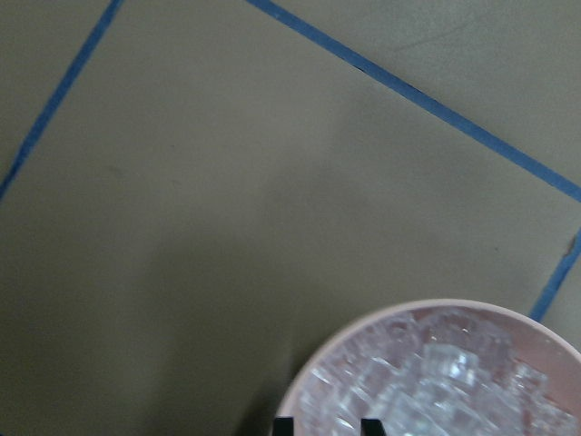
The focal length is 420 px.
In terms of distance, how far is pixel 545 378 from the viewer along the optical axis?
268 millimetres

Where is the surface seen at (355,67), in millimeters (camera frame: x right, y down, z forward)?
(50, -117, 330)

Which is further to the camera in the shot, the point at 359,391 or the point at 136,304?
the point at 136,304

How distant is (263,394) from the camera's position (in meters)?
0.329

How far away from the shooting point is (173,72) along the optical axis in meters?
0.334

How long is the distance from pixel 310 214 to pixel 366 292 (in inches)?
2.94

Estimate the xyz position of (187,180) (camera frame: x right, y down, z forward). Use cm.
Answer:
(-8.3, -2.9, 33.3)

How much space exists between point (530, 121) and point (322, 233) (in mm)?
184

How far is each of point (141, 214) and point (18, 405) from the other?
18.3 cm

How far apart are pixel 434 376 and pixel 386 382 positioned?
0.033 meters

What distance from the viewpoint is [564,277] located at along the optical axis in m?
0.324

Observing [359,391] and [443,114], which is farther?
[443,114]

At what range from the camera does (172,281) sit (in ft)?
1.090

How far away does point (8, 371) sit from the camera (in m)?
0.335

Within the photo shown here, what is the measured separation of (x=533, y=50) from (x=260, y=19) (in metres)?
0.215

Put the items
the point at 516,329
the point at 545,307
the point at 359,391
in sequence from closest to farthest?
the point at 516,329
the point at 359,391
the point at 545,307

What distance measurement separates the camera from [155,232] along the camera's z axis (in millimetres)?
333

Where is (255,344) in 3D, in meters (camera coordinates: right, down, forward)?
(-0.028, 0.101, 0.329)

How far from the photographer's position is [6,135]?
1.104 ft

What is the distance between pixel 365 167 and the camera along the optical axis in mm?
329

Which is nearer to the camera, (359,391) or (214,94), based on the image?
(359,391)

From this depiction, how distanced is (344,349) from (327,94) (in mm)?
191

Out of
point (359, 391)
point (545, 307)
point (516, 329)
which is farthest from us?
point (545, 307)
